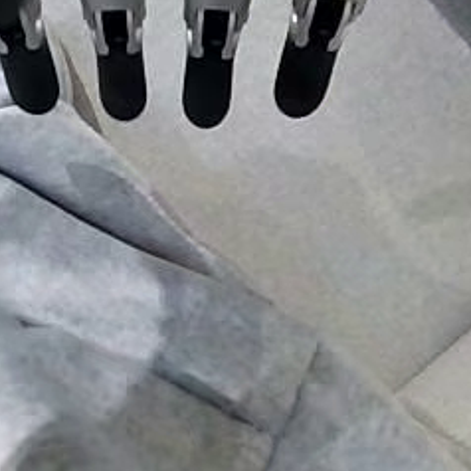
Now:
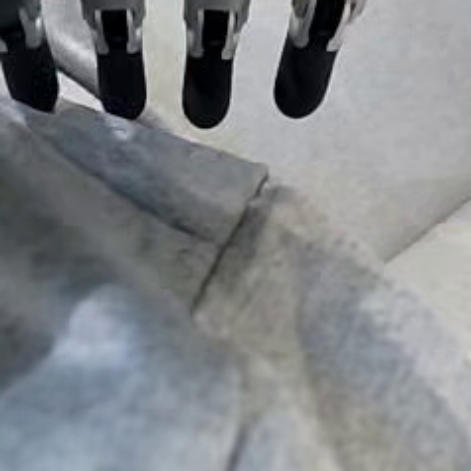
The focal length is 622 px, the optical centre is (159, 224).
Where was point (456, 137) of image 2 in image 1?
out of view
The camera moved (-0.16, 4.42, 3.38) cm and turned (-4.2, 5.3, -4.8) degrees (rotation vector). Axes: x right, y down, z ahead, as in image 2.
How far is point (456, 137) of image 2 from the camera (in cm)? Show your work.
In image 1: out of view, so can't triangulate
Depth by eye ≈ 42.4 cm
